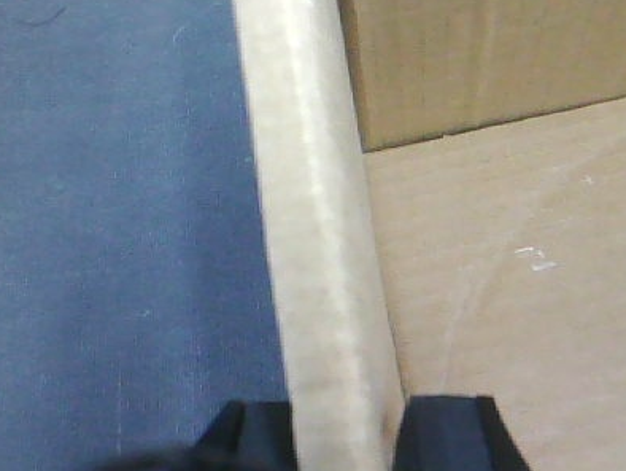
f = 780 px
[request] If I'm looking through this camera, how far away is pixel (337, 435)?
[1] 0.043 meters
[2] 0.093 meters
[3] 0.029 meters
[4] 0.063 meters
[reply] [2]
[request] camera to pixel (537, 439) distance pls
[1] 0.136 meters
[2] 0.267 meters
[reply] [2]
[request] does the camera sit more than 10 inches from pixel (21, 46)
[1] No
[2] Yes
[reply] [2]
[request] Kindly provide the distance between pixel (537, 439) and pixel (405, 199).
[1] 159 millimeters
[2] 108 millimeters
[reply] [2]
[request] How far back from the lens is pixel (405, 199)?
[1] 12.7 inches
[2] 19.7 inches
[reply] [1]
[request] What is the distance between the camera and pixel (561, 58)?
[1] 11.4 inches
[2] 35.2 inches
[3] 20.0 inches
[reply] [1]
